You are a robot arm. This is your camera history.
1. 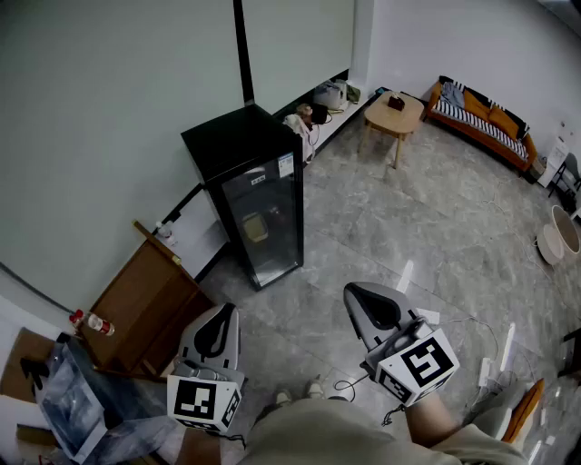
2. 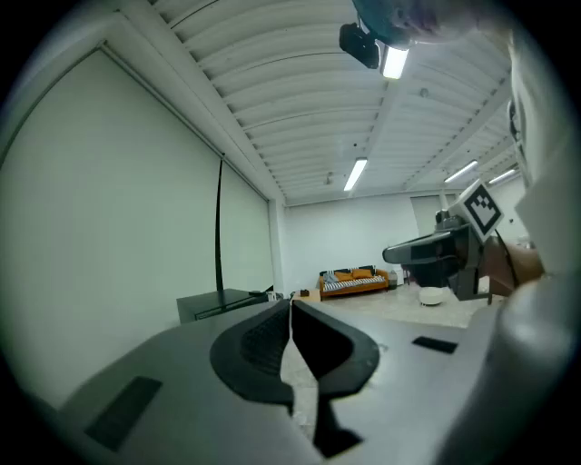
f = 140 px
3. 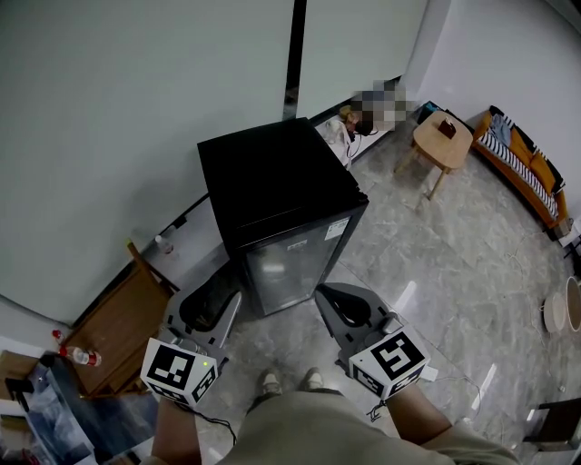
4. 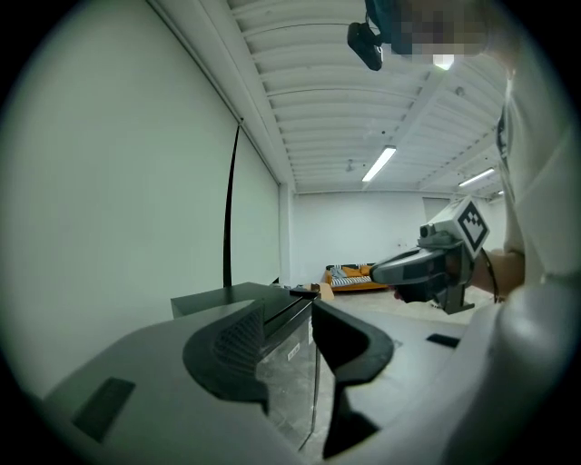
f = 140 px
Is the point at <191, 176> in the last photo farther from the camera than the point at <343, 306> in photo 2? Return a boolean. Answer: false
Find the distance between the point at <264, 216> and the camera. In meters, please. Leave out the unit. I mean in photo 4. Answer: 2.09
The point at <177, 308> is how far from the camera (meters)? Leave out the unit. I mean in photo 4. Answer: 0.32
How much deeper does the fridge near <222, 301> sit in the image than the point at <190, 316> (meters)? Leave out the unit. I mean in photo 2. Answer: 0.15
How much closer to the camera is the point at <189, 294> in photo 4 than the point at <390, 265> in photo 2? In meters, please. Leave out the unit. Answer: 2.80
